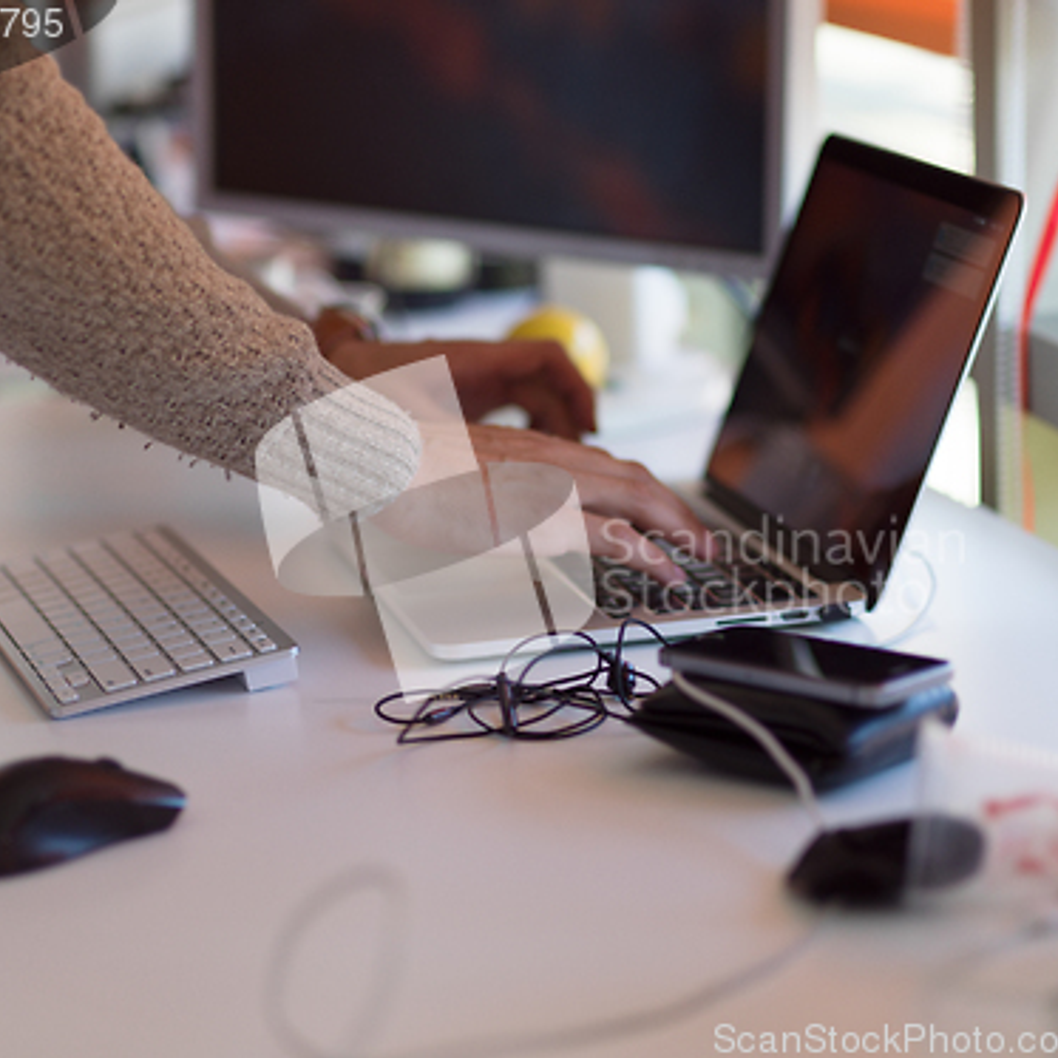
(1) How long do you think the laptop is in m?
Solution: 0.369
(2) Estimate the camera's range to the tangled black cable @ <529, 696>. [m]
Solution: 1.037
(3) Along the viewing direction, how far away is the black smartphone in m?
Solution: 0.955
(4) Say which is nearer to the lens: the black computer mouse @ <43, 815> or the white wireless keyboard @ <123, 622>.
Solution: black computer mouse
